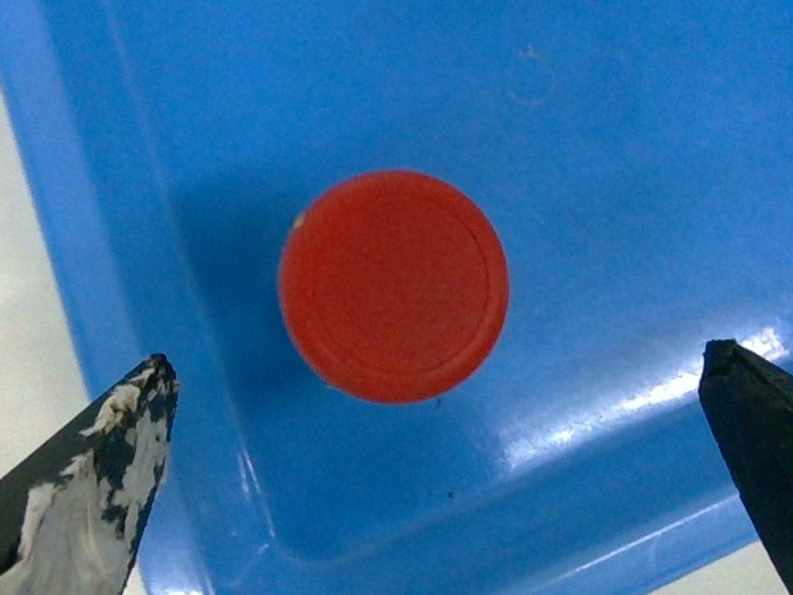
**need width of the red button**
0.038m

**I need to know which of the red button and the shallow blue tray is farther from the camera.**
The shallow blue tray

